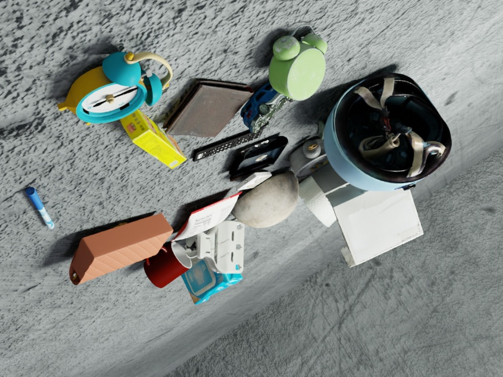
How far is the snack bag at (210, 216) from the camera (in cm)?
121.6
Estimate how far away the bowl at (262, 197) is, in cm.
131.7
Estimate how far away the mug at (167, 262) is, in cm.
127.8
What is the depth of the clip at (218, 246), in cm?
131.1
